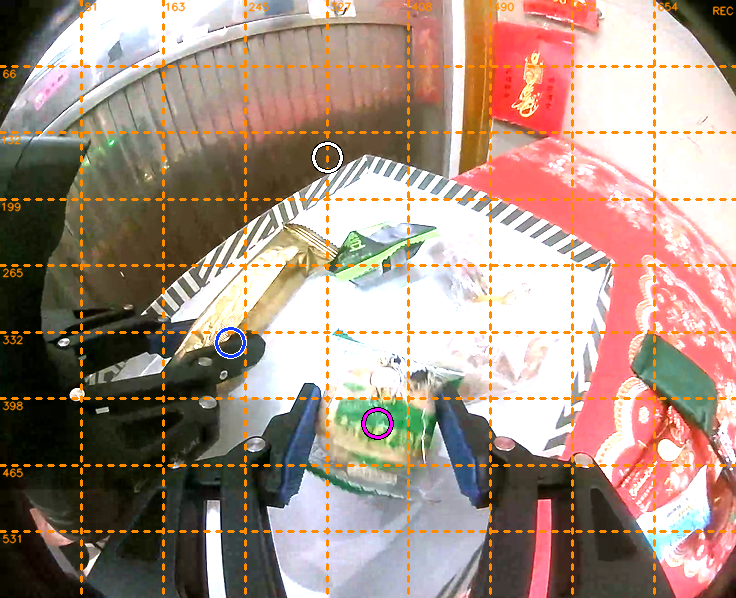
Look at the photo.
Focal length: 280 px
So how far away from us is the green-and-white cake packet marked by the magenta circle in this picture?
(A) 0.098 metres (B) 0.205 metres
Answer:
A
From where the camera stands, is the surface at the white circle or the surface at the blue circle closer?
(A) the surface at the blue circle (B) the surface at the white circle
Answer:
A
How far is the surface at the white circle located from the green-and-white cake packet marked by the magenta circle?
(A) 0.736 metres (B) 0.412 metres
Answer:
B
